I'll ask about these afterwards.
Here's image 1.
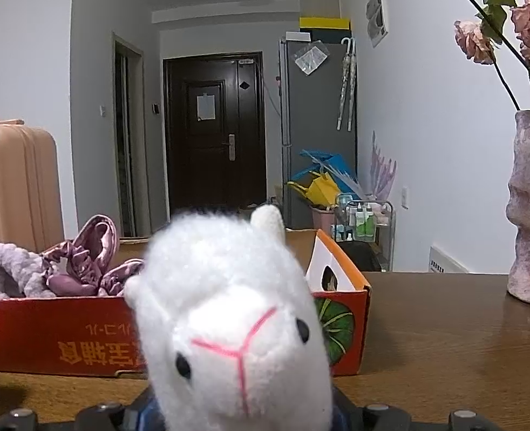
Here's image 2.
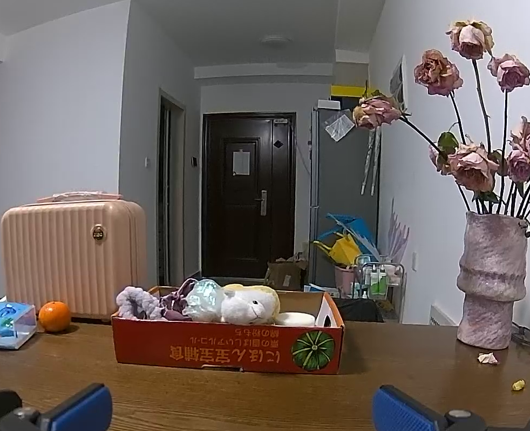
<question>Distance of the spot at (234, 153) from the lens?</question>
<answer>5.00 meters</answer>
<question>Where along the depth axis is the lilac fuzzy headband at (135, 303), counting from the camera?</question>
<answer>0.54 meters</answer>
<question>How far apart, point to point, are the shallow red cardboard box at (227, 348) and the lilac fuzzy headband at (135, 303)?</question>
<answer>0.15 meters</answer>
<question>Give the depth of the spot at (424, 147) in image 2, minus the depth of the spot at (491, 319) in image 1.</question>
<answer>1.46 meters</answer>
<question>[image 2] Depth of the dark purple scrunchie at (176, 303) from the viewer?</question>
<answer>0.57 meters</answer>
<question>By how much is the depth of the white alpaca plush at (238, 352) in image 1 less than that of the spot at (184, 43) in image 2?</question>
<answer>3.90 meters</answer>
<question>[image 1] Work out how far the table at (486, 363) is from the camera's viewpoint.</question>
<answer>0.29 meters</answer>
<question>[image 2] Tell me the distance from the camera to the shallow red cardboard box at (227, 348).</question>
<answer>0.51 meters</answer>
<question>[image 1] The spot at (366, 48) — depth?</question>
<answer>2.39 meters</answer>
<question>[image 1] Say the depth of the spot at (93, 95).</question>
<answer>2.84 meters</answer>
